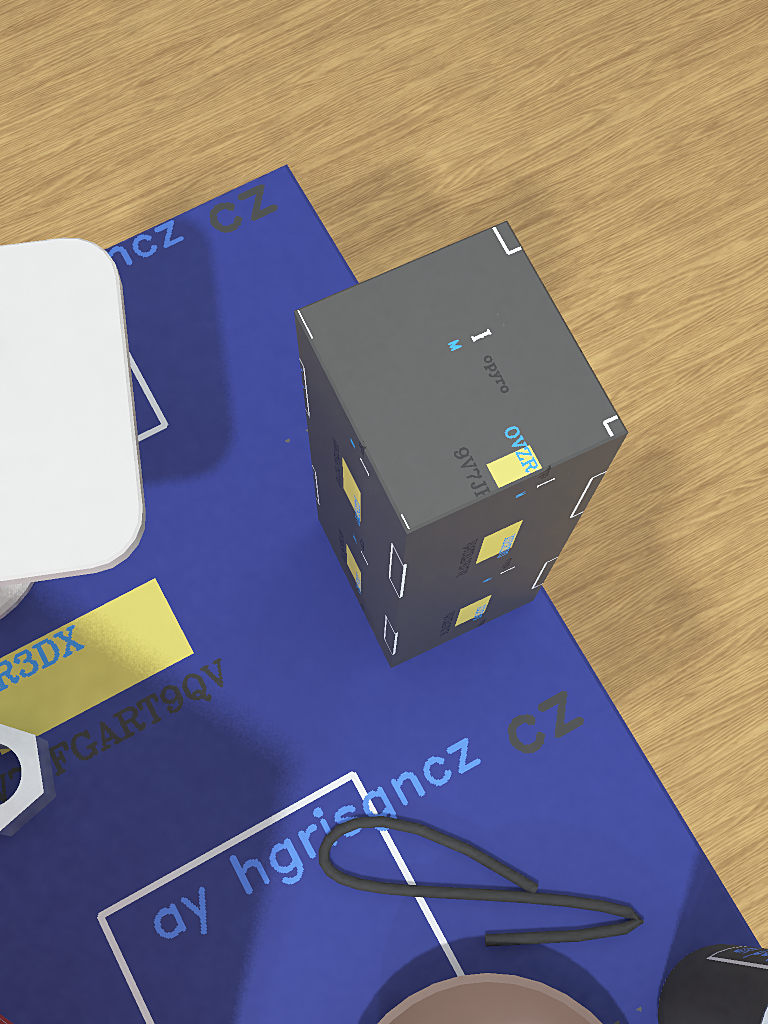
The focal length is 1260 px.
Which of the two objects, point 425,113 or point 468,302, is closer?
point 468,302

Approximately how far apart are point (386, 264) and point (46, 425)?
49.30 inches

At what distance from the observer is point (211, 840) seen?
0.492 metres

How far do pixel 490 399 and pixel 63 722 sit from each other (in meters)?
0.257

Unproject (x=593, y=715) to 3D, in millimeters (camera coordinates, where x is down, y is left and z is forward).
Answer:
(82, -85, 509)

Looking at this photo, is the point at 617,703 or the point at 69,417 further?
the point at 617,703

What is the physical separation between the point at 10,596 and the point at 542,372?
0.886 ft

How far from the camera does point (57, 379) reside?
405mm

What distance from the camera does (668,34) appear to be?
1.724m

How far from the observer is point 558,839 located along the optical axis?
0.494 m

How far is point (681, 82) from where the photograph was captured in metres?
1.702

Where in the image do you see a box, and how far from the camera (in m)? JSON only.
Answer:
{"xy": [450, 437], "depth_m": 0.333}

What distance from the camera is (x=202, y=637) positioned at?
0.516 metres

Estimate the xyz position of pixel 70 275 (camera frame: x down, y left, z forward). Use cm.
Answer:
(-7.8, 10.4, 41.6)

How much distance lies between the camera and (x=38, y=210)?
1628 mm

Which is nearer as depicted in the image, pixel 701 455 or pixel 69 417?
pixel 69 417

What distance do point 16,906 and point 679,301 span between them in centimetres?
130.4

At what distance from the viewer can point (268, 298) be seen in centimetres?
56.2
